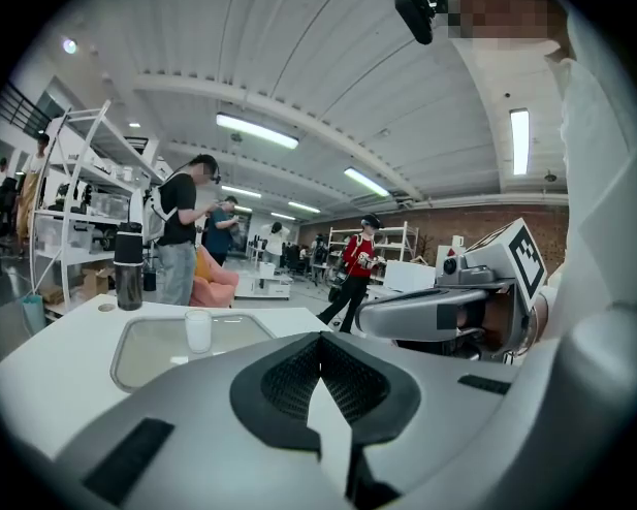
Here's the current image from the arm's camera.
Report the depth value at the surface at column 201, row 128. (Unit: feet) Round it.
approx. 7ft
Report the depth value at the surface at column 218, row 141. (Unit: feet) Round it.
approx. 8ft
Report the depth value at the cup at pixel column 198, row 329. (Unit: feet) Round it.
approx. 1ft
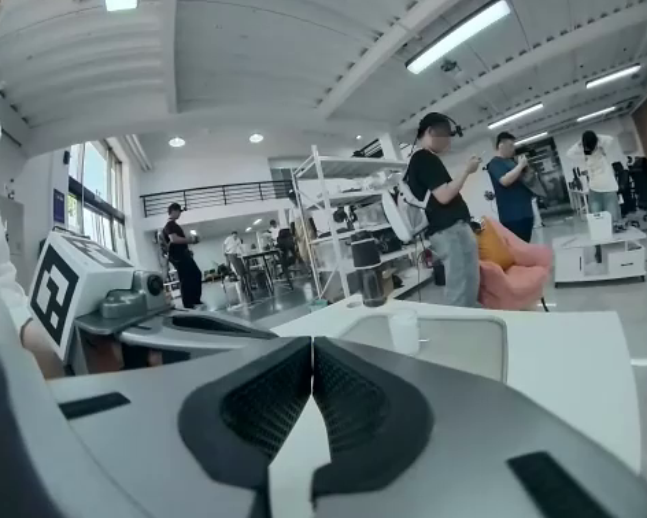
Report the depth value at the surface at column 240, row 48. (Unit: feet) Round it.
approx. 4ft
Report the depth value at the surface at column 502, row 251. (Unit: feet) Round it.
approx. 5ft
Report the depth value at the surface at column 348, row 228. (Unit: feet) Round it.
approx. 8ft
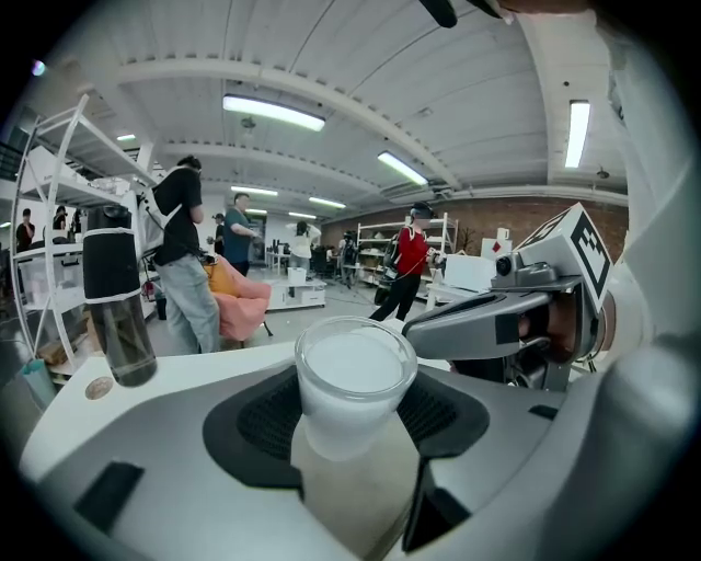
Report the depth value at the surface at column 233, row 227. (Unit: feet) Round it.
approx. 6ft
Report the depth value at the surface at column 351, row 271. (Unit: feet) Round it.
approx. 16ft
Report the depth value at the surface at column 288, row 170. (Unit: feet) Round it.
approx. 12ft
